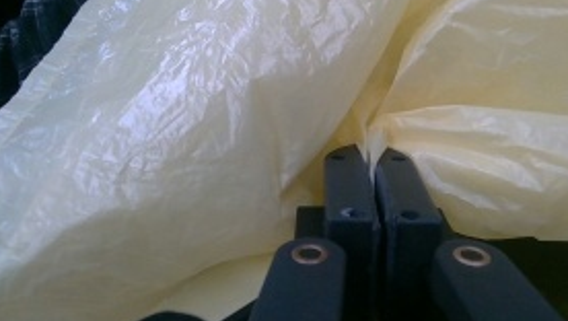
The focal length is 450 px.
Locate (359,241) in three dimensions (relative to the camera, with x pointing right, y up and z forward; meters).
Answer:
(0.013, -0.014, 0.076)

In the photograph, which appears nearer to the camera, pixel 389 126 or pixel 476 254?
pixel 476 254

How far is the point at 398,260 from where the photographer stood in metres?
0.074

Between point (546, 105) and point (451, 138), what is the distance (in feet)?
0.144

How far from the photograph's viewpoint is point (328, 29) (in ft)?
0.331

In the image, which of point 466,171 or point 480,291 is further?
point 466,171

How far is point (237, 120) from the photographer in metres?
0.102

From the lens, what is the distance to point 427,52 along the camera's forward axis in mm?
113

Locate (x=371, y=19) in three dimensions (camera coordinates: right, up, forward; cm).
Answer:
(2.0, 3.3, 10.2)

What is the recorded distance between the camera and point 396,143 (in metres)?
0.110

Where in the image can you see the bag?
(192, 108)

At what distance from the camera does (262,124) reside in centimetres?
10.3

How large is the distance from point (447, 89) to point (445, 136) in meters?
0.023

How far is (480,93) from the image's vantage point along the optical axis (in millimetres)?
123

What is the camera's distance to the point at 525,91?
123mm

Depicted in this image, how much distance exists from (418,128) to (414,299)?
4.6 centimetres

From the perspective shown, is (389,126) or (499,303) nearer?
(499,303)

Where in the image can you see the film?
(373, 157)
